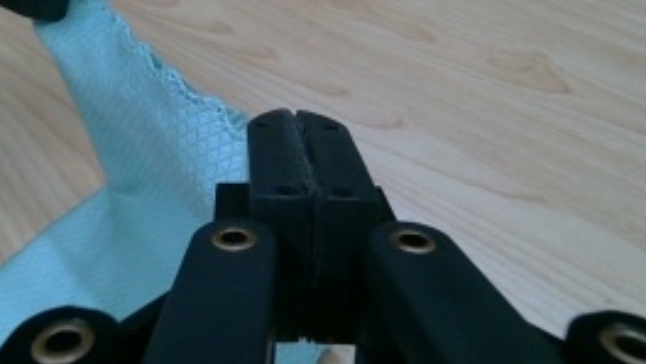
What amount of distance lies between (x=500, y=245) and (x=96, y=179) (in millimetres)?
175

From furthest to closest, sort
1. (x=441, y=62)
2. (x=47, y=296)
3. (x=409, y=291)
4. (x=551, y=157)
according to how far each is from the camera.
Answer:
(x=441, y=62), (x=551, y=157), (x=47, y=296), (x=409, y=291)

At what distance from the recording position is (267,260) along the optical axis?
6.7 centimetres

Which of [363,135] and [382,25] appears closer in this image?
[363,135]

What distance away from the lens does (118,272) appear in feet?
0.691

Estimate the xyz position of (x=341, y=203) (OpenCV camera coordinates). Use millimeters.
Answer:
(2, 3, 78)

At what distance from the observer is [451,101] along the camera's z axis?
256 millimetres

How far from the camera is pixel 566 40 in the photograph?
0.277m

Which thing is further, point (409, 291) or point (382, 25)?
point (382, 25)

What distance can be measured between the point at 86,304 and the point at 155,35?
0.548 ft

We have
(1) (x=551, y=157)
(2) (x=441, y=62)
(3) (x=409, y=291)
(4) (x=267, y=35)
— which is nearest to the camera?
(3) (x=409, y=291)

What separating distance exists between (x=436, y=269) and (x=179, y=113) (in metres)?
0.101

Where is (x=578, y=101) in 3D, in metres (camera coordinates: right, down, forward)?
(0.113, -0.037, 0.252)

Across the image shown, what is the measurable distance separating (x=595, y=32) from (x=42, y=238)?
0.920 ft

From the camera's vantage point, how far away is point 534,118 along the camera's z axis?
24.7 centimetres

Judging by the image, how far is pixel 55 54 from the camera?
0.160 m

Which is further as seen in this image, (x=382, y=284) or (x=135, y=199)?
(x=135, y=199)

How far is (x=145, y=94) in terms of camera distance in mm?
152

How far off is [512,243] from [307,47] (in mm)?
143

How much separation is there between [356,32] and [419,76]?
0.154 feet

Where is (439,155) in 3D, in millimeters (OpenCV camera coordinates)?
(49, -12, 238)

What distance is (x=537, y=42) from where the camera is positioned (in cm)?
27.6

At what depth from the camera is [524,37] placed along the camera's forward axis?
0.916ft
